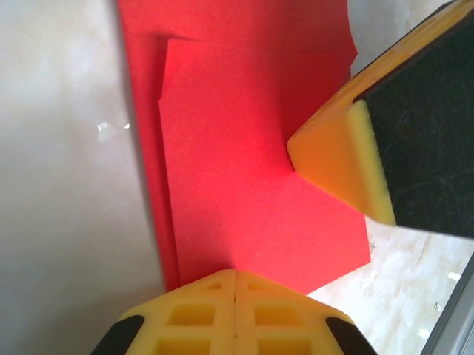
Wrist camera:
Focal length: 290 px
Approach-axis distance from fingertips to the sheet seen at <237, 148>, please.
1.9 cm
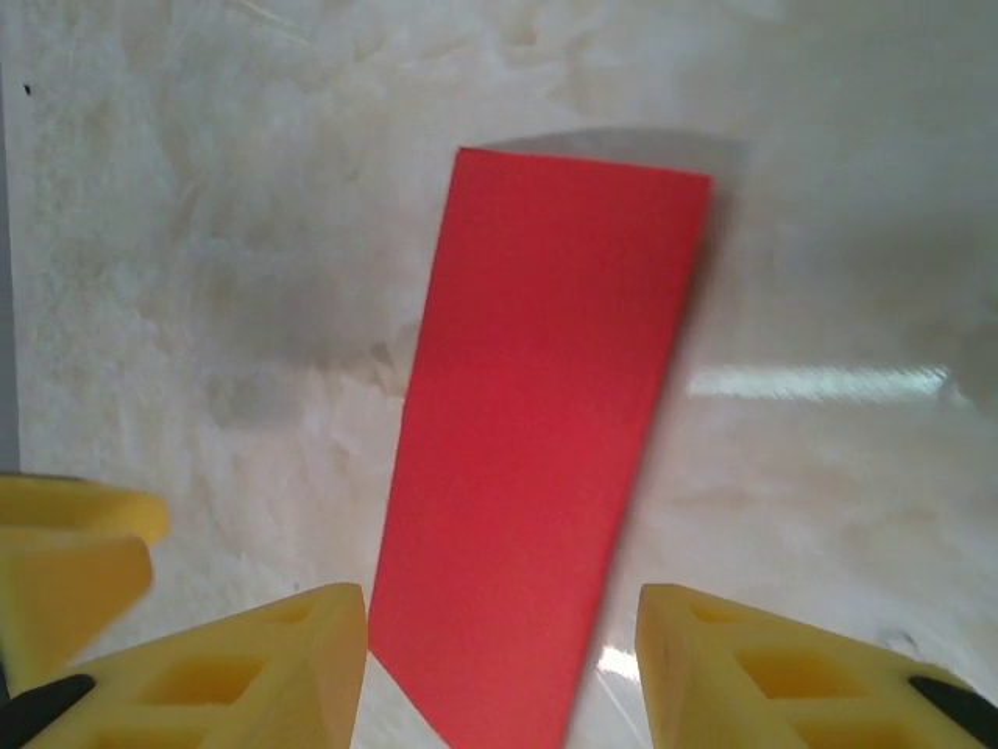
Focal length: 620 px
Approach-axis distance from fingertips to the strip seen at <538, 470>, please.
8.6 cm
